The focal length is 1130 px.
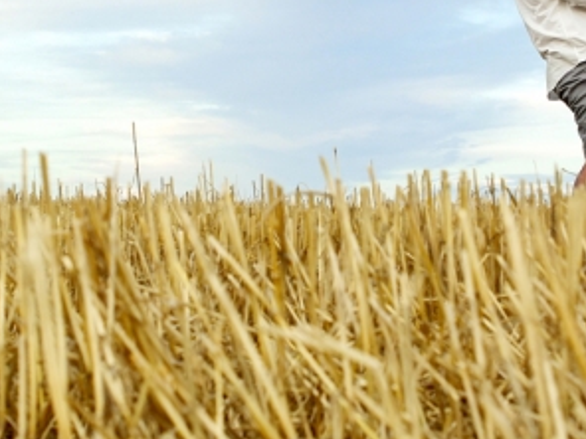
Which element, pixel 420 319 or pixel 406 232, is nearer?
pixel 420 319

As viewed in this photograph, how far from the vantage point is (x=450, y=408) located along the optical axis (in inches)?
68.9

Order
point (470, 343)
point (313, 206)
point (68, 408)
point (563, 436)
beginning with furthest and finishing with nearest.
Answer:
point (313, 206), point (470, 343), point (68, 408), point (563, 436)

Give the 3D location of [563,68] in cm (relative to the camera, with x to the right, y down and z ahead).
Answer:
(133, -74, 545)

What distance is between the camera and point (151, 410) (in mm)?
1696

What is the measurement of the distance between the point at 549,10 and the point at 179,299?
3.94m

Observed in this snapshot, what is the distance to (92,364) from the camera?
1.70 m

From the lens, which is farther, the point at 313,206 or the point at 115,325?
the point at 313,206

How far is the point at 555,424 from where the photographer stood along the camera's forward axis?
4.68 feet

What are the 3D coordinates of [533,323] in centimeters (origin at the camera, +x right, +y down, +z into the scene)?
(31, 13, 143)

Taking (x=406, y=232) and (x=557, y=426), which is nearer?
(x=557, y=426)

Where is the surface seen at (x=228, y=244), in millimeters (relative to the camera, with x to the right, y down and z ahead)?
(-136, 51, 2424)

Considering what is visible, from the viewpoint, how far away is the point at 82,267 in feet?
5.54

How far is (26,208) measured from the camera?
2273 mm

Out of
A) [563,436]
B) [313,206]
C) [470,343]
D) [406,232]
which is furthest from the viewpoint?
[313,206]

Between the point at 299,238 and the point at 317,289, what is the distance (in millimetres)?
533

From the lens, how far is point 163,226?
80.6 inches

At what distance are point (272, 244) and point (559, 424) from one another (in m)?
0.91

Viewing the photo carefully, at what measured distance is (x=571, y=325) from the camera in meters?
1.51

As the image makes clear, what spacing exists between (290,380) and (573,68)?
3.89 meters

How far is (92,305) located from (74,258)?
25cm

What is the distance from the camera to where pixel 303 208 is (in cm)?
348

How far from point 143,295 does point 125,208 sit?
189 cm
